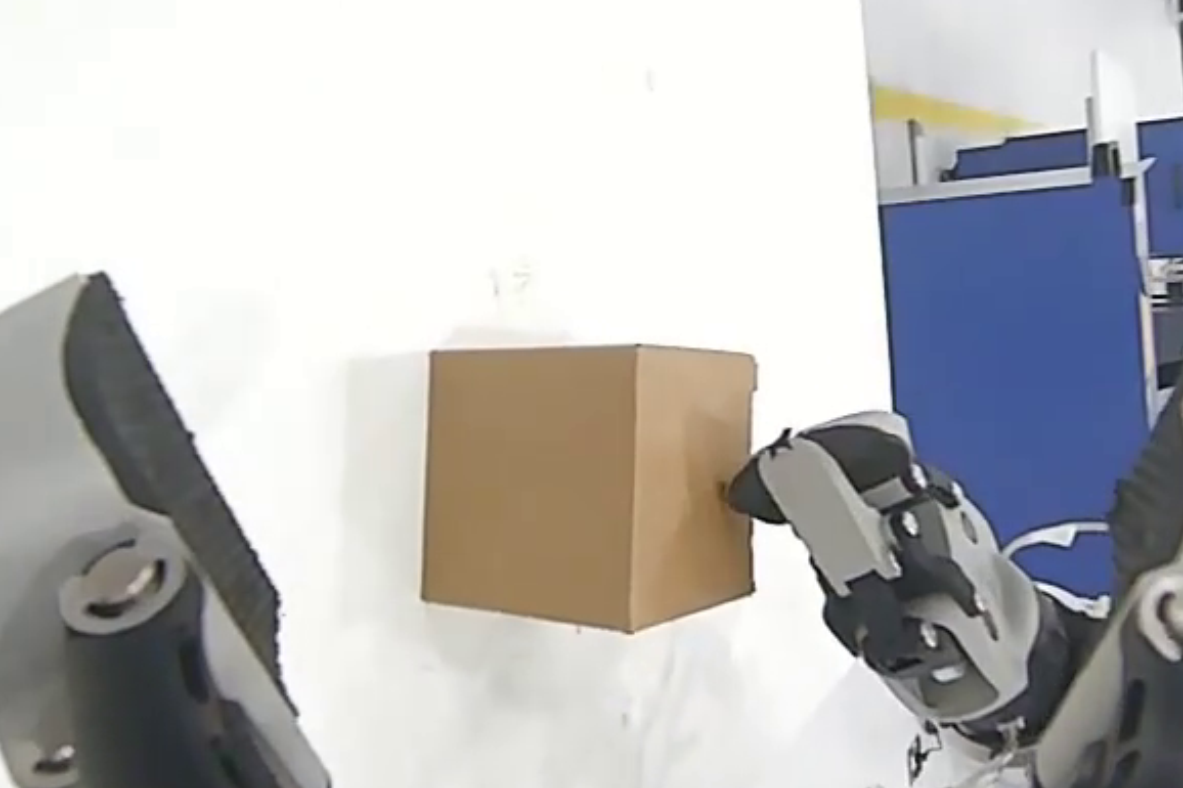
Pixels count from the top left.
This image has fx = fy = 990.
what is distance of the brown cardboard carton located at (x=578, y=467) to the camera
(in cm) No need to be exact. Approx. 28 centimeters.
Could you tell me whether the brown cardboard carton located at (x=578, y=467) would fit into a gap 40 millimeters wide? No.
